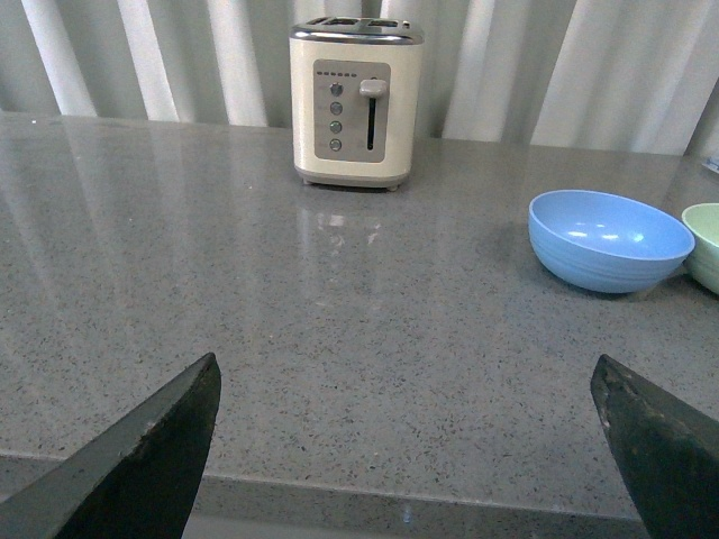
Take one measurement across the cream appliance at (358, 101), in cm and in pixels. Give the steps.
Actual span ≈ 14.4 cm
Endpoints: (292, 96), (416, 106)
Span in pixels = √((416 - 292)² + (106 - 96)²) = 124 px
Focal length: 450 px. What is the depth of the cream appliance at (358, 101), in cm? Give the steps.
Depth = focal length × actual span / span in pixels = 450 × 14.4 / 124 = 52.3 cm
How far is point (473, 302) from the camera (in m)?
0.378
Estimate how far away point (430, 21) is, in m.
0.713
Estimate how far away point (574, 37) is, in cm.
68.7
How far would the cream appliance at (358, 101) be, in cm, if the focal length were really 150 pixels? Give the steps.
Depth = focal length × actual span / span in pixels = 150 × 14.4 / 124 = 17.4 cm
